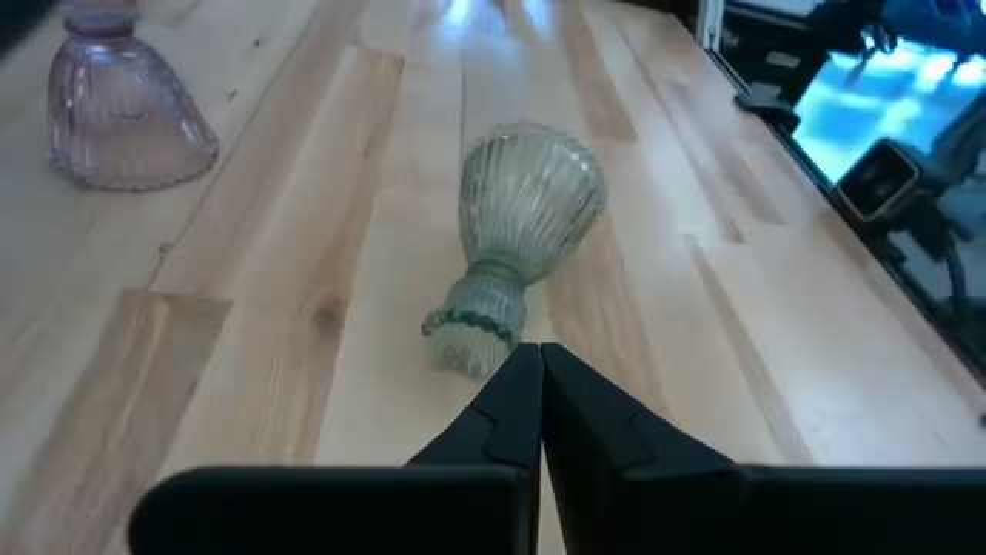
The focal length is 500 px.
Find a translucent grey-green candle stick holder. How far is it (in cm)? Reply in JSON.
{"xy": [532, 187], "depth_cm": 20.9}
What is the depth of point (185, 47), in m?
0.34
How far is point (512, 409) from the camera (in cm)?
7.3
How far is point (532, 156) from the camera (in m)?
0.21
